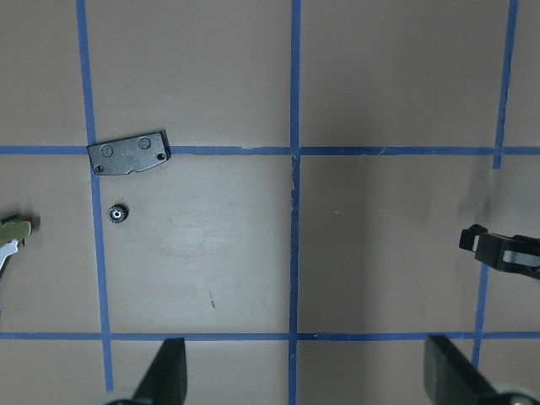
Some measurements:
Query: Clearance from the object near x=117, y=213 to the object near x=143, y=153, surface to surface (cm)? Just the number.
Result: 3.7
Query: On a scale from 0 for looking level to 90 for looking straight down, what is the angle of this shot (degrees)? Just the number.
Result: 80
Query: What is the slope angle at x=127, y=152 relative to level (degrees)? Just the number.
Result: 0
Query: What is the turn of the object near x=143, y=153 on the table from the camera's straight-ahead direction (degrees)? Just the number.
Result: 81
